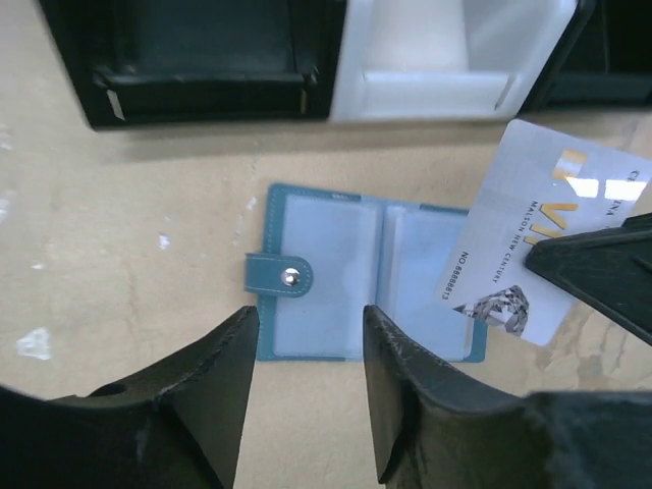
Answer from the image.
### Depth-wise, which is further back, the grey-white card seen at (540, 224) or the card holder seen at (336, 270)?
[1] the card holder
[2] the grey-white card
1

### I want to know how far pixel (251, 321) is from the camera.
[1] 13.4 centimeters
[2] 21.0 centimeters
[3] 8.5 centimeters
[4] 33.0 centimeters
1

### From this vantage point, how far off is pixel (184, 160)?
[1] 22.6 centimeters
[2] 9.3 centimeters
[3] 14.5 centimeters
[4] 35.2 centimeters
1

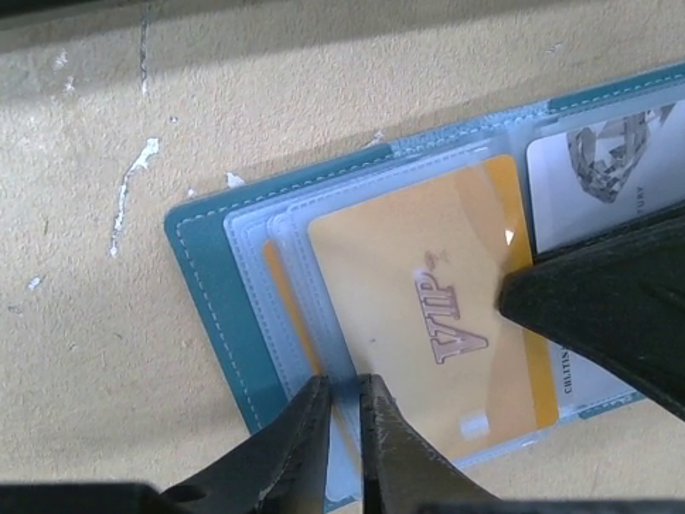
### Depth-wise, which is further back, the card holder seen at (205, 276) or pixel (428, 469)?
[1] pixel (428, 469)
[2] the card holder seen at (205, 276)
2

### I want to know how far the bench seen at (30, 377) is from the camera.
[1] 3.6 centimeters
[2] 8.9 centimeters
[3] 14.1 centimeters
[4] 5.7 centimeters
3

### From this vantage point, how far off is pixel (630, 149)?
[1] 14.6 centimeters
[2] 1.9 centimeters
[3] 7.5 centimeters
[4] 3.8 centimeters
1

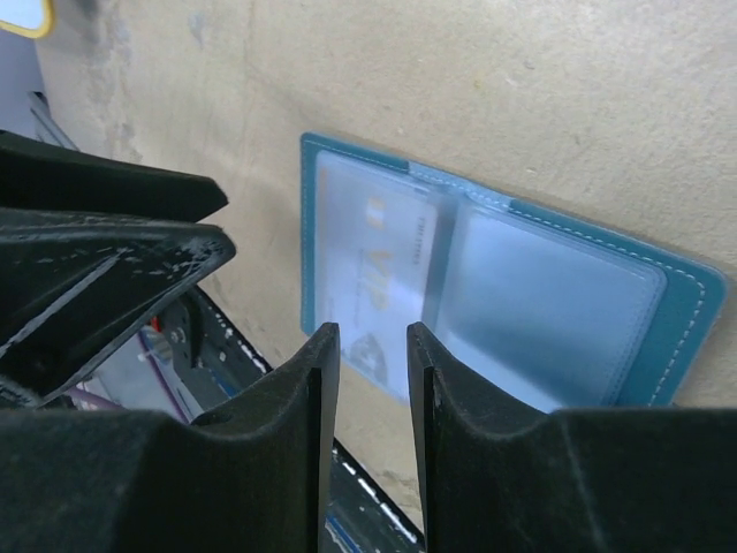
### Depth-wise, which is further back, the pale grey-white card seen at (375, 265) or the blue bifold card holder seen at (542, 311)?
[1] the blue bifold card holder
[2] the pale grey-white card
2

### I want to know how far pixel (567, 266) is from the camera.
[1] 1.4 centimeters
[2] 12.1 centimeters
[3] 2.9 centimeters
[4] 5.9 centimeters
2

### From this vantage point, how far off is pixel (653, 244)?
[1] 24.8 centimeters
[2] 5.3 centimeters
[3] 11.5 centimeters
3

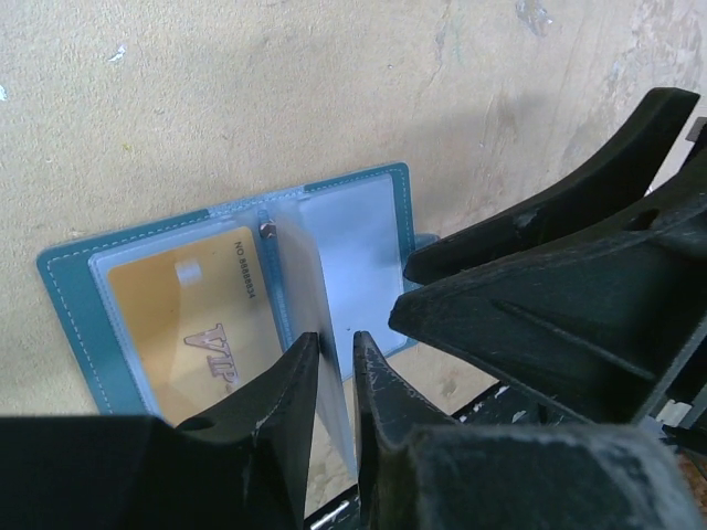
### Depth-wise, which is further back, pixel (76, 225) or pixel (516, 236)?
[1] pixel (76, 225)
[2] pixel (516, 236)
2

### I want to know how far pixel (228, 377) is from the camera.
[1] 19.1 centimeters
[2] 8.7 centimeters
1

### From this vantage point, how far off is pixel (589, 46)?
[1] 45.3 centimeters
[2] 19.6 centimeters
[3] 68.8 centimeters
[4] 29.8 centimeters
4

